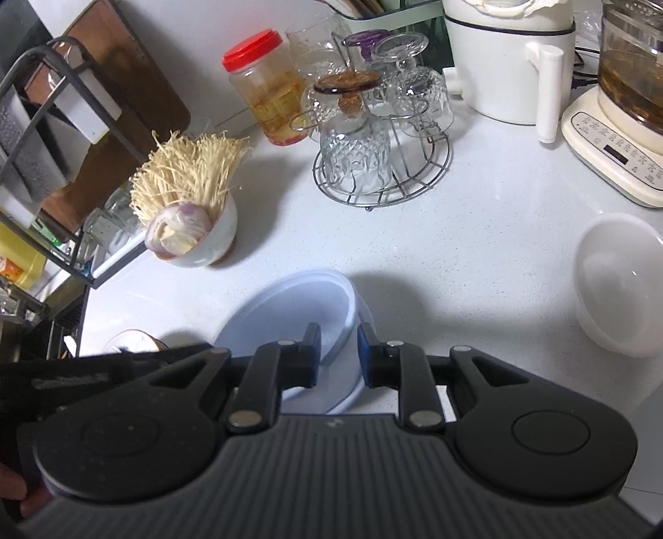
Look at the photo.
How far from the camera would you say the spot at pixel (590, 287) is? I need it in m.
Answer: 0.193 meters or so.
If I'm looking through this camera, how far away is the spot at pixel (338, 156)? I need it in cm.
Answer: 27.1 centimeters.
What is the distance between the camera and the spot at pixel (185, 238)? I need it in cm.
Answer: Close to 28.4 centimeters.
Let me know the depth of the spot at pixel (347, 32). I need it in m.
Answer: That's 0.335 meters.
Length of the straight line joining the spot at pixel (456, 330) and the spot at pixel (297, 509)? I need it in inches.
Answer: Just about 8.7 inches.
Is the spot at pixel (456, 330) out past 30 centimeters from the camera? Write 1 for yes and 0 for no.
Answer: 0
